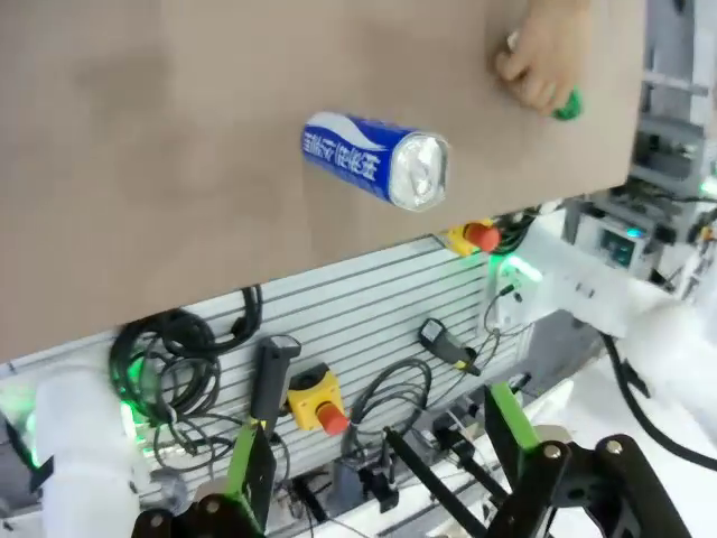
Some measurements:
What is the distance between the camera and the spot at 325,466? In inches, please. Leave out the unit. 30.8
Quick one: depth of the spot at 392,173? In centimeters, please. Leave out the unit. 23.9
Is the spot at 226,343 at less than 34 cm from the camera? No
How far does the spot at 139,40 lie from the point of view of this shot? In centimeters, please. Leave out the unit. 22.8
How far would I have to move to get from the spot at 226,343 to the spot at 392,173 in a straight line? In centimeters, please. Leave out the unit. 35.5
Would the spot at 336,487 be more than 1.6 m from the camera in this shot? No
